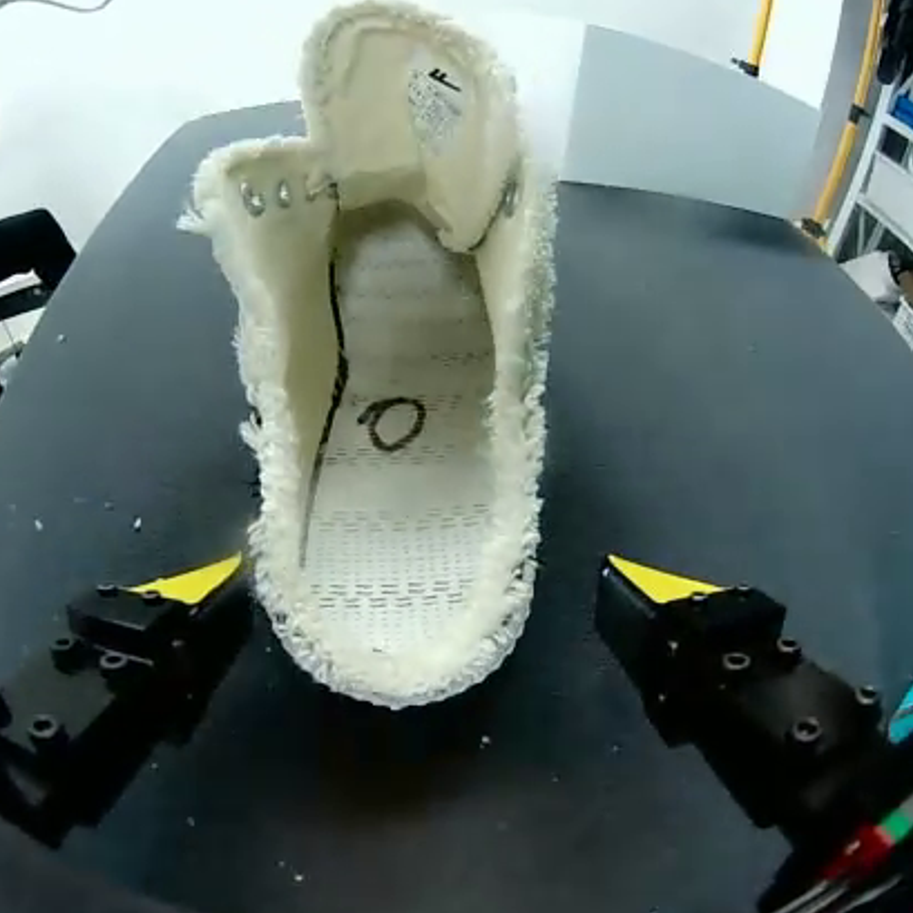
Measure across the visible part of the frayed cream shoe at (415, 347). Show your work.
Actual size ≈ 7.4 cm
Opposite edges: (244, 383), (550, 319)
Size in the image = sqrt((550 - 244)^2 + (383 - 319)^2) = 313 px
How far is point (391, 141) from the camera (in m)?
0.154
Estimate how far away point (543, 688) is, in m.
0.117
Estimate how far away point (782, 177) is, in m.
0.341
